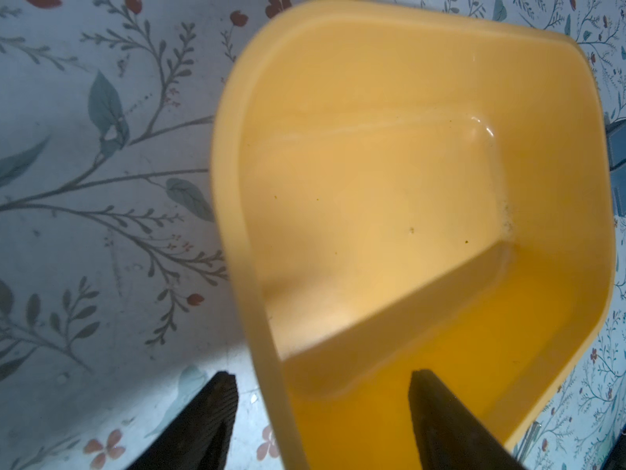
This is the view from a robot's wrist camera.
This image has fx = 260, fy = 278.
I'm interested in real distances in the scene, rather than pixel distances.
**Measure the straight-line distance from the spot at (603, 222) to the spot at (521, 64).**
0.113 meters.

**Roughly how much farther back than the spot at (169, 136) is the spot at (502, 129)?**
0.084 meters.

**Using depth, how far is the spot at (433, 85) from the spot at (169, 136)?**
0.134 meters.

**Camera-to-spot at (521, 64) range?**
0.146 meters.

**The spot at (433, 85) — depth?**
0.141 meters.

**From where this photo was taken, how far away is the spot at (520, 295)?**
0.184 meters.

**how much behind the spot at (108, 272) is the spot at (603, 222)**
0.067 meters.

